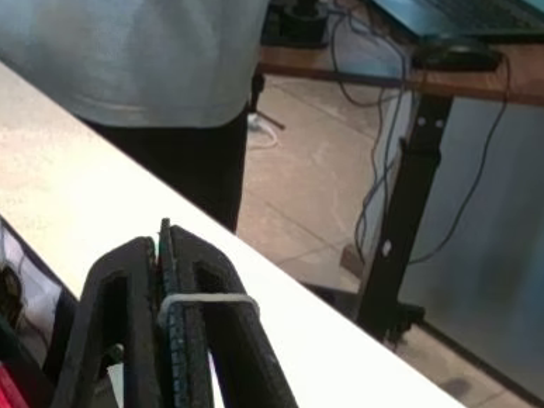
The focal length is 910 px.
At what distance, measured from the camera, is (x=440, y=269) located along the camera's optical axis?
199.1cm

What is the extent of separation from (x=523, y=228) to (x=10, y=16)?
45.28 inches

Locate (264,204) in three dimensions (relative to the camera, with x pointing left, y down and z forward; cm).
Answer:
(2.5, 0.4, 247.3)

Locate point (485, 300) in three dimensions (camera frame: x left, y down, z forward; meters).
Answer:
(-0.415, 0.196, 1.923)

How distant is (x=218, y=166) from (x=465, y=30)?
45.3 cm

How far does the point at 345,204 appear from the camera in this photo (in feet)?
8.19

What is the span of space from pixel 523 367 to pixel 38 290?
5.170 ft

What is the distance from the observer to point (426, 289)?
6.651ft

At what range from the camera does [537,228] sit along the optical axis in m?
1.81

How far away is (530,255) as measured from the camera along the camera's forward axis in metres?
1.83

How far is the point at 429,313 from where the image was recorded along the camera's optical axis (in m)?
2.03

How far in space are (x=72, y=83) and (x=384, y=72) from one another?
43.4cm

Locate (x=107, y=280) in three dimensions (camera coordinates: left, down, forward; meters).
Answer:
(0.021, 0.010, 0.117)

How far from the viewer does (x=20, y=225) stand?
2.258 ft

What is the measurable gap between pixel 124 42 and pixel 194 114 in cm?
11.8

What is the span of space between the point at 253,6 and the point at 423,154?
58.9 centimetres

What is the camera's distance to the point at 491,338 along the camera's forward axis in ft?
6.36

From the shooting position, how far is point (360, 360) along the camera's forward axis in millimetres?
611
